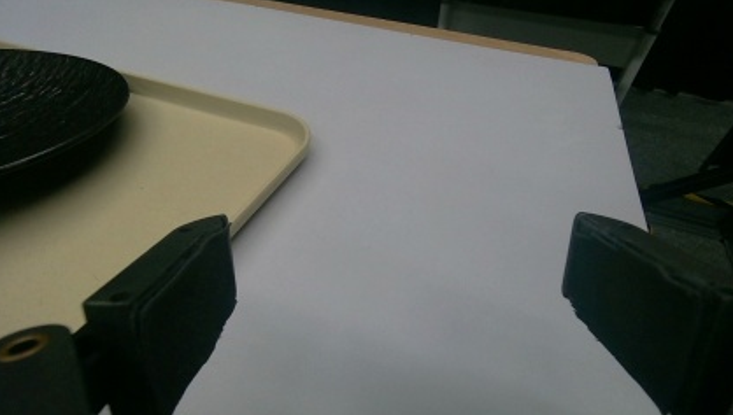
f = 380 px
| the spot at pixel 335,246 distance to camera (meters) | 0.202 |
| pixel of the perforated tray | Perforated tray not found. |
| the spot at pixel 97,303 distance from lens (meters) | 0.056 |
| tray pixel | 258,146 |
